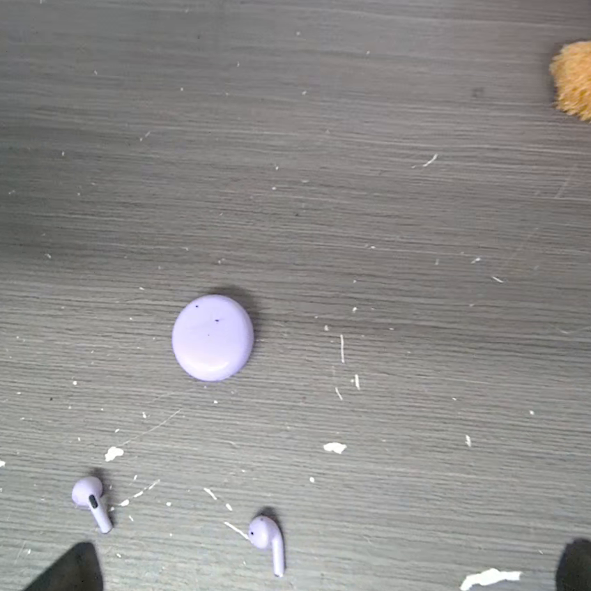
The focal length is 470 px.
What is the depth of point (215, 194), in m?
0.322
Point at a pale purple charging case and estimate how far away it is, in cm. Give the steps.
Position in the image: (213, 325)
Edge pixels: (183, 367), (242, 308)
Apparent size = √((242 − 183)² + (367 − 308)²) = 83 px
Real size ≈ 4.8 cm
Distance = focal length × real size / apparent size = 470 × 4.8 / 83 = 27.2 cm
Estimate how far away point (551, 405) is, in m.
0.287
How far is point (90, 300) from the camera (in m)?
0.309
